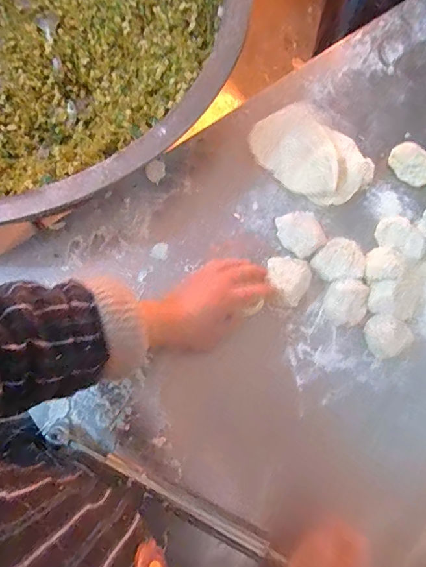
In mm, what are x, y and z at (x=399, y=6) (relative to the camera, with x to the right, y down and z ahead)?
(300, -446, 662)

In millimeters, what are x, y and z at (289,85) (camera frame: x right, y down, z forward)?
(114, -292, 609)

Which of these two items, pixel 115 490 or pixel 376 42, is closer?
pixel 115 490

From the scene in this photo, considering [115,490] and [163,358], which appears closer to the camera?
[115,490]

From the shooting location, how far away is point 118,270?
51.3 centimetres

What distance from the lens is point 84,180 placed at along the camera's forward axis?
458mm

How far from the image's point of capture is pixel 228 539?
17.48 inches

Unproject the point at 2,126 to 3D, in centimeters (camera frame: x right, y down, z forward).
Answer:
(-34.0, -25.3, 66.6)

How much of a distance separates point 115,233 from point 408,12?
586 mm

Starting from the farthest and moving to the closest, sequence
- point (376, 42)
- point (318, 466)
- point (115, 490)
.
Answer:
point (376, 42), point (318, 466), point (115, 490)

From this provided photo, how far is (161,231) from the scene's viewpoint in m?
0.533

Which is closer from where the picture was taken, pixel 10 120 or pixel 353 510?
pixel 353 510

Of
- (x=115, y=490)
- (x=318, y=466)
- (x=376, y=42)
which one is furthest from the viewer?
(x=376, y=42)

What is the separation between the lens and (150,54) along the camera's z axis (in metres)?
0.666

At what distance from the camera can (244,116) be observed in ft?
1.902

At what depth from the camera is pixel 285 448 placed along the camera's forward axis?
483mm

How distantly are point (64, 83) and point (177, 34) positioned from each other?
0.673 feet

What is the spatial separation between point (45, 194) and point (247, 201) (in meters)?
0.251

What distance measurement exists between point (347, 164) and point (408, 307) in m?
0.204

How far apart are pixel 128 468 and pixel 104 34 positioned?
664 mm

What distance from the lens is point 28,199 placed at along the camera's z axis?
441mm

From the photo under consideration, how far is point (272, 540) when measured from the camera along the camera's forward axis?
45.1cm

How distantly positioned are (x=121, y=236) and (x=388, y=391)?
386 mm
